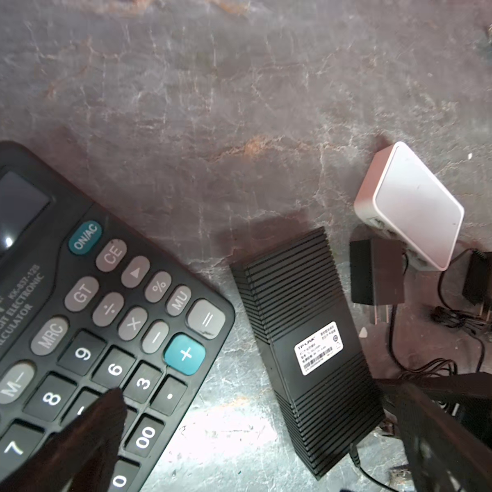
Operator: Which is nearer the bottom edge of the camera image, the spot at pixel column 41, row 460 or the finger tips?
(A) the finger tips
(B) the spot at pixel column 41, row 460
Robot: (B)
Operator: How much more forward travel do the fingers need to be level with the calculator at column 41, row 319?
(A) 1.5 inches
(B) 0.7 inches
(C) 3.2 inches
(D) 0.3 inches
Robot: (A)
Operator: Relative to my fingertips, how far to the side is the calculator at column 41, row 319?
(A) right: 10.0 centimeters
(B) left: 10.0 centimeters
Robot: (B)
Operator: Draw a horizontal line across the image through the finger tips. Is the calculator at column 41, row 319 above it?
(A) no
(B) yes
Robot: (B)
